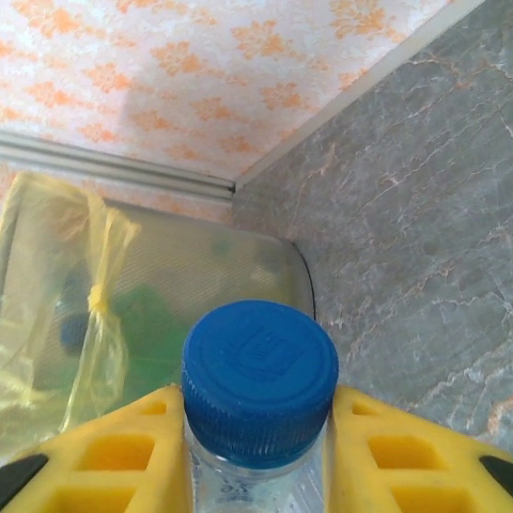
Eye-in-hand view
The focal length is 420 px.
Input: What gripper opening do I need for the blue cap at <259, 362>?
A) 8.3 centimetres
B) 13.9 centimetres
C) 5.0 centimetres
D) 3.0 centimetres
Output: D
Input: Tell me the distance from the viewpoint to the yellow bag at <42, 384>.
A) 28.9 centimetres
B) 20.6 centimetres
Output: A
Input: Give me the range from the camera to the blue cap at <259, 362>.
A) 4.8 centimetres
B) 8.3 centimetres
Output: B
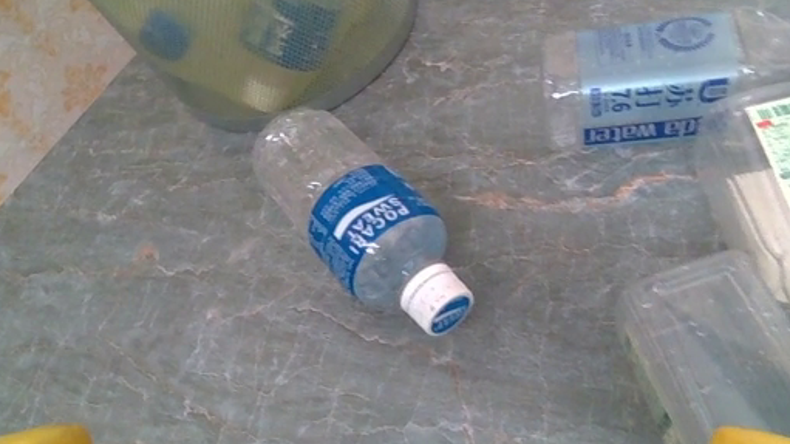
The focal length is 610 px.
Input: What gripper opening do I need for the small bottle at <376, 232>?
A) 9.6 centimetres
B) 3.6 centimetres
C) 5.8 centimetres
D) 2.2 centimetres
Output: C
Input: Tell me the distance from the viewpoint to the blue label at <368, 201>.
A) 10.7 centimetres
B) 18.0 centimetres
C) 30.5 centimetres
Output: C
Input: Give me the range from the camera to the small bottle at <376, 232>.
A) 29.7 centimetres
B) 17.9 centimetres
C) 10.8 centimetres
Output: A
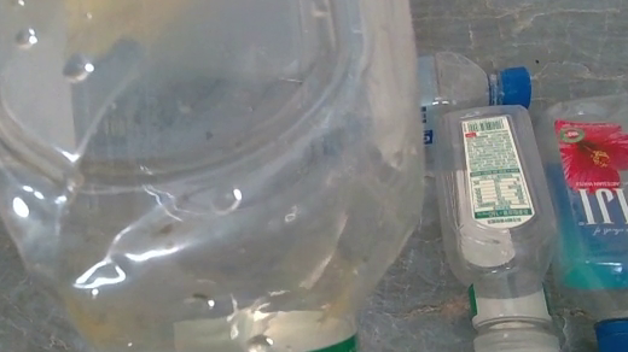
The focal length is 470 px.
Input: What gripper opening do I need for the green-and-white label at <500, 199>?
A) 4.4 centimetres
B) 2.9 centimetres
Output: B
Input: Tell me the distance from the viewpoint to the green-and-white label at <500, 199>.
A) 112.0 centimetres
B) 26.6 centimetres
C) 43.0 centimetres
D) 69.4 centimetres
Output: B
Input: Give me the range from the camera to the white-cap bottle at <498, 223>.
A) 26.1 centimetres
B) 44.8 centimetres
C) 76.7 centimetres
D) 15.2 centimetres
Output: A
